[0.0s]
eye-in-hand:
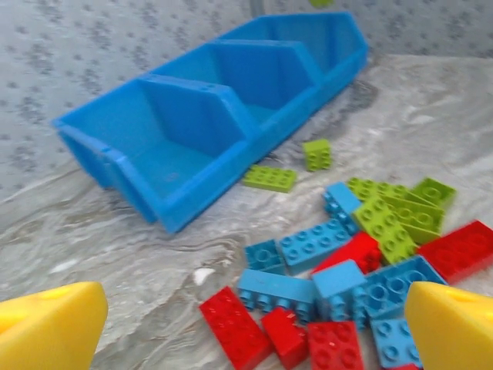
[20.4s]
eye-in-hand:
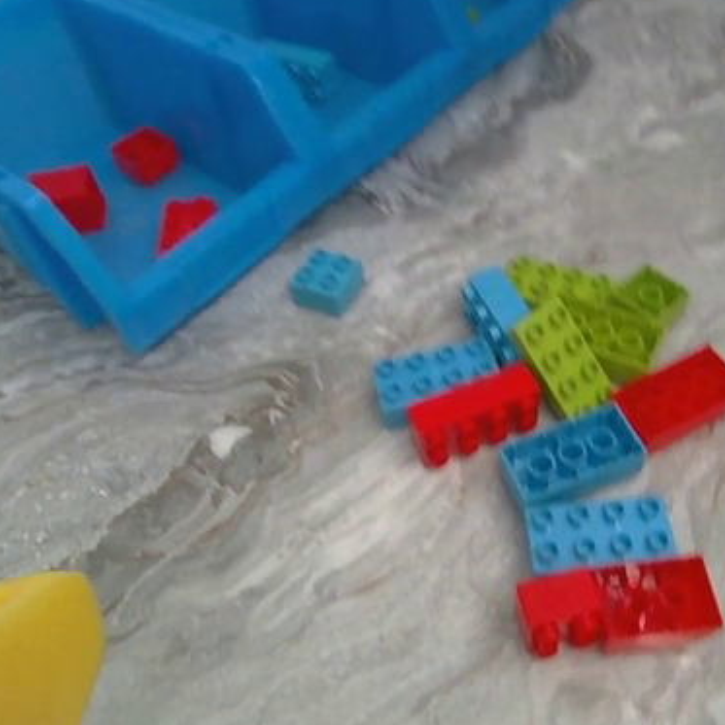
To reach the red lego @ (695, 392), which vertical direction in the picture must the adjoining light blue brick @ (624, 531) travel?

up

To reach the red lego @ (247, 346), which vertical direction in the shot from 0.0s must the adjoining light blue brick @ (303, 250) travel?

down

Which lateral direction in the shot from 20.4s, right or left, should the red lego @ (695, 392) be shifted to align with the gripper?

left

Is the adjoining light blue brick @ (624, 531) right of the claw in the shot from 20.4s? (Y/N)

Y

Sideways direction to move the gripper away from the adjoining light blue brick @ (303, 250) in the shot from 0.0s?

left

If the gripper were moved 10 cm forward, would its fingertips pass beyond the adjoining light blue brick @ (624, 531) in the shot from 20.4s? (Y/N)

N

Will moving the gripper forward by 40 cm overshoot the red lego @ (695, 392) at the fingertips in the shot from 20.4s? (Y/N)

Y

